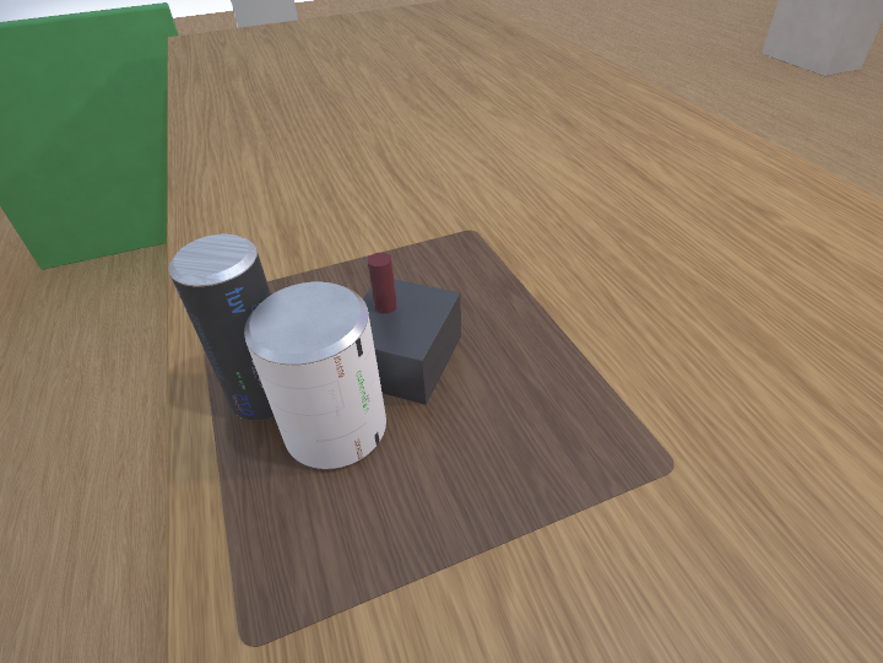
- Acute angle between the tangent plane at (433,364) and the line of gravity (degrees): 0 degrees
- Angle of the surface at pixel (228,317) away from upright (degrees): 0 degrees
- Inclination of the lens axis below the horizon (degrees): 42 degrees
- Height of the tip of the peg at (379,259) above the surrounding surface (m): 0.045 metres
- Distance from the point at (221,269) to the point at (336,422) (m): 0.116 metres
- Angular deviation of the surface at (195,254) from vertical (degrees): 90 degrees
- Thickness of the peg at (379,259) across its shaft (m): 0.018 metres
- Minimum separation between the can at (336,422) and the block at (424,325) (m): 0.006 metres
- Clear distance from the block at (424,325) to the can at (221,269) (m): 0.033 metres
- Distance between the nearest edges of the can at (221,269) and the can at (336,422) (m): 0.005 metres
